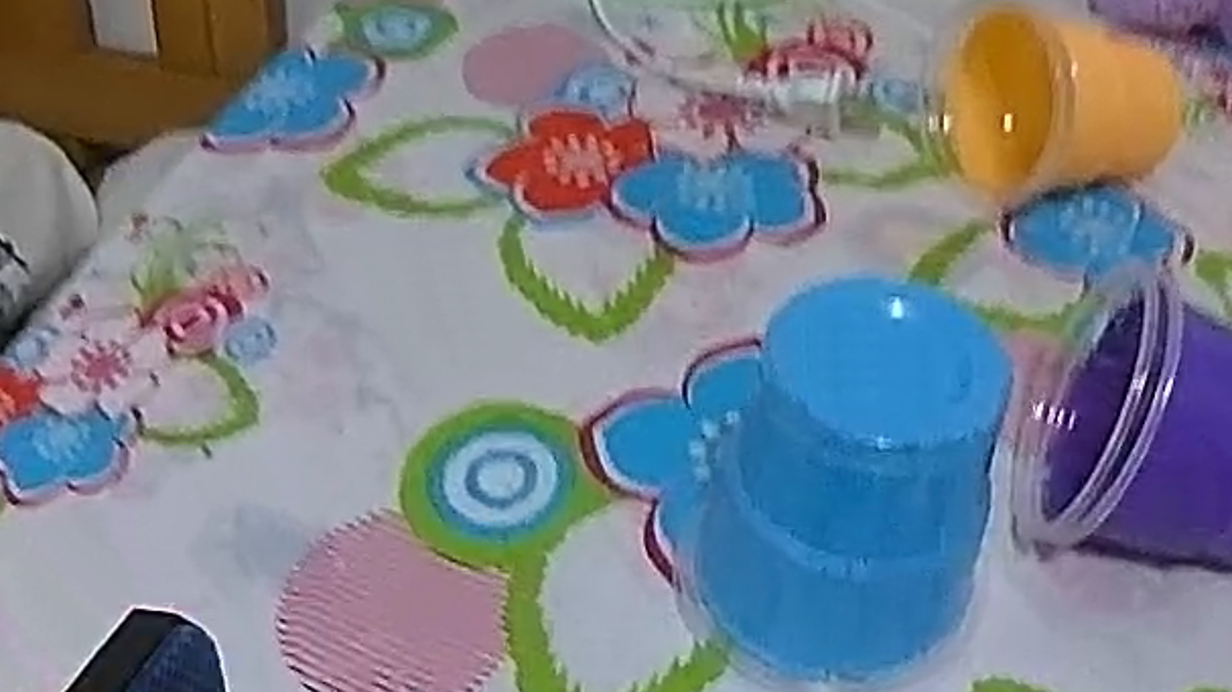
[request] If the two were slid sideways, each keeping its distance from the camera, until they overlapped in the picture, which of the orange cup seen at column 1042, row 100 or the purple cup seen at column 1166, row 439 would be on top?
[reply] the purple cup
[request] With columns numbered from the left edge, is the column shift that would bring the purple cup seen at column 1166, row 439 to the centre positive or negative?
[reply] negative
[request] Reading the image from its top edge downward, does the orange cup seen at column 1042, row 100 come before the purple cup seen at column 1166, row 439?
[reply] yes
